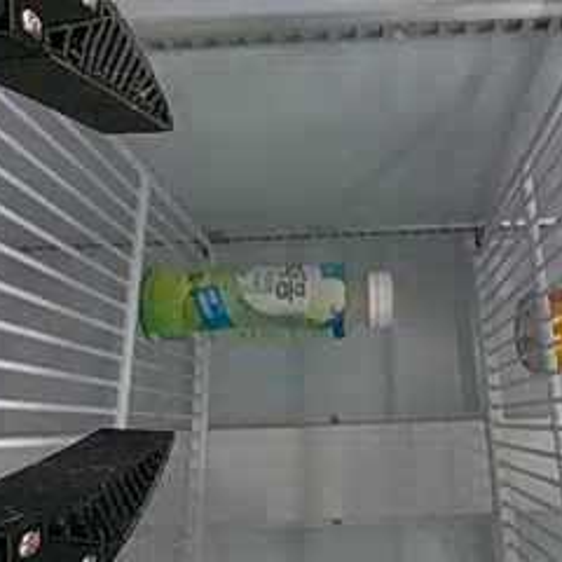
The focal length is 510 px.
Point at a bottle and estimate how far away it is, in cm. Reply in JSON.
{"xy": [265, 300], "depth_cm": 34.6}
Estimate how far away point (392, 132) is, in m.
0.35
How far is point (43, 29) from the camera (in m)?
0.12
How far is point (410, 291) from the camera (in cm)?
54.1
